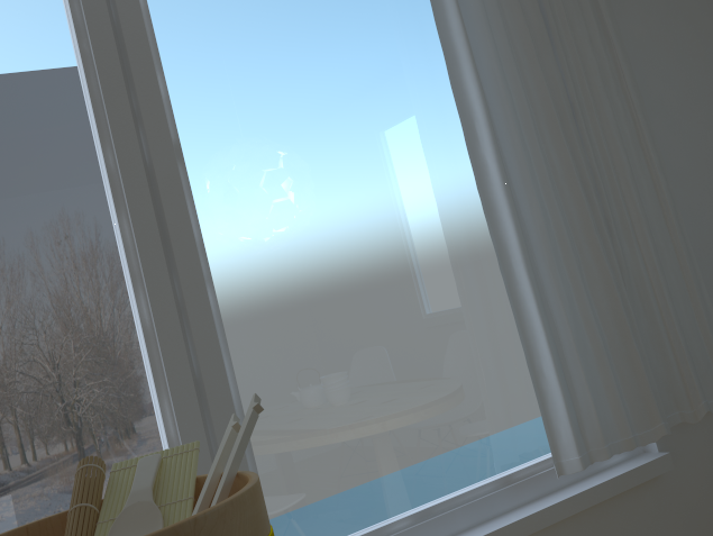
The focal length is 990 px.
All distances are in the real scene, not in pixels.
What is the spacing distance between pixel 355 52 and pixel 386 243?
588 mm

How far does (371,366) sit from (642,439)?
0.84 metres

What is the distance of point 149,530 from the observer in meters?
1.17

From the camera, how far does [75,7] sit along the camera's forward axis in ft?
8.45

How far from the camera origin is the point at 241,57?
110 inches

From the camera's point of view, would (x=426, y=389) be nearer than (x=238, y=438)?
No

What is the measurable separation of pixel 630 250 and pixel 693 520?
0.86m

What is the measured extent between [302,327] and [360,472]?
0.42m

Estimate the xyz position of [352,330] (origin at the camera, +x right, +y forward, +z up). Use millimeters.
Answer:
(-12, 2831, -174)

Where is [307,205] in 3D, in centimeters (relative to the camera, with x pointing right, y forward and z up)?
(-14, 282, 18)

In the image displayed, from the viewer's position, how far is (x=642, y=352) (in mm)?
3022

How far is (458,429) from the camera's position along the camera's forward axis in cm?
294

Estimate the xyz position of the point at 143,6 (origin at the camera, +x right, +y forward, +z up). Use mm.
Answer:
(-580, 2661, 709)

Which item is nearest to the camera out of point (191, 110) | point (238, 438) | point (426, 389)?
point (238, 438)

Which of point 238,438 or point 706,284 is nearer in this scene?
point 238,438

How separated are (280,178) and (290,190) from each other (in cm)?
5

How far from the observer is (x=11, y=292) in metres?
2.43

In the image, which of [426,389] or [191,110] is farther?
[426,389]

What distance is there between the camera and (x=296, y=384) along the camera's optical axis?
2732 millimetres

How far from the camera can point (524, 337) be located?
2.94 meters

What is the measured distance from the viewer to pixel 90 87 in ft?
8.42

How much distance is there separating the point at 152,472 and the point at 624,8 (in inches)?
106

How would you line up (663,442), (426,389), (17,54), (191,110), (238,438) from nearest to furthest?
1. (238,438)
2. (17,54)
3. (191,110)
4. (426,389)
5. (663,442)
